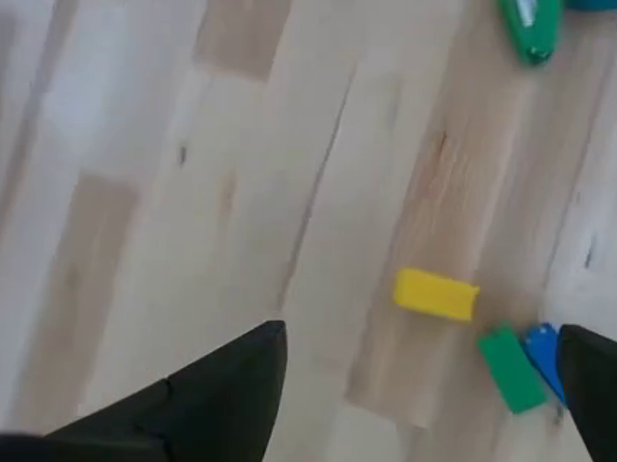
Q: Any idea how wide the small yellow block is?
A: From the image, the width of the small yellow block is estimated at 1.7 cm.
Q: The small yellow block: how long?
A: Taking its longest dimension, the small yellow block measures about 3.7 cm.
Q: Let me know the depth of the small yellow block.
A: From the look of it, the small yellow block is 21.5 cm from the camera.
